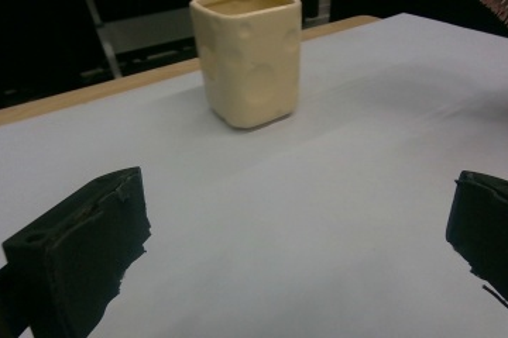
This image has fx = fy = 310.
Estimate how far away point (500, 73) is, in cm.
39.7
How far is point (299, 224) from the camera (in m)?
0.223
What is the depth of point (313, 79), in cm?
40.1
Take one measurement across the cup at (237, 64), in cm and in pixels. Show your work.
Actual size ≈ 9.4 cm
Opposite edges: (201, 64), (298, 64)
Size in the image = 298 - 201 = 97 px
